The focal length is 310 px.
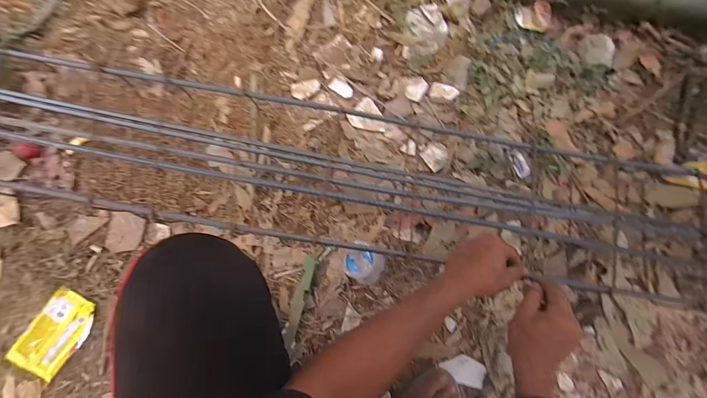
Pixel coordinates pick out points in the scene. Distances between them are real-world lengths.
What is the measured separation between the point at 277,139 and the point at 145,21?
1.287 ft

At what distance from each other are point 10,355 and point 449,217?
86.3 cm

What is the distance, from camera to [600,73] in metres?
0.69

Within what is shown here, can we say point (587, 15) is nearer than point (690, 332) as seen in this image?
No

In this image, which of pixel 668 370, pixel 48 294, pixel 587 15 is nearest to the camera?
pixel 48 294

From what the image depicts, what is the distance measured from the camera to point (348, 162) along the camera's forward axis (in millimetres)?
674

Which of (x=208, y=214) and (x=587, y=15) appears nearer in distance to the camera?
(x=208, y=214)

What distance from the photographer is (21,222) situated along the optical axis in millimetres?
590

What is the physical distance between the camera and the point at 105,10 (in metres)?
0.67

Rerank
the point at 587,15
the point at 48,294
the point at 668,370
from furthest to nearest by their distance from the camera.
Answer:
the point at 587,15, the point at 668,370, the point at 48,294

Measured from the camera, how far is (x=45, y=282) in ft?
1.90

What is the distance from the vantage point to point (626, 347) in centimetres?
63.5

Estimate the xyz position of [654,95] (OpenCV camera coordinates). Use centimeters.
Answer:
(67.5, -23.1, 68.6)

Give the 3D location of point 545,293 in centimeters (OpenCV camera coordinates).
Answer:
(28.4, 14.0, 45.4)

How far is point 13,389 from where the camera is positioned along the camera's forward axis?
542 mm

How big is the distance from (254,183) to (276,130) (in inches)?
5.08

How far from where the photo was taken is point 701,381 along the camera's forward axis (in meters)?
0.64

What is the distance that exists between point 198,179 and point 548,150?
2.480 feet

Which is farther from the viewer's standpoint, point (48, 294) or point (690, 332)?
point (690, 332)

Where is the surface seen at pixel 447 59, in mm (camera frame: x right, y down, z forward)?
(220, -327, 716)

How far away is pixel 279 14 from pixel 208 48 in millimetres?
175

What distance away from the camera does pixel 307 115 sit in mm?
684

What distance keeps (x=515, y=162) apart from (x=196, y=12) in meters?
0.79
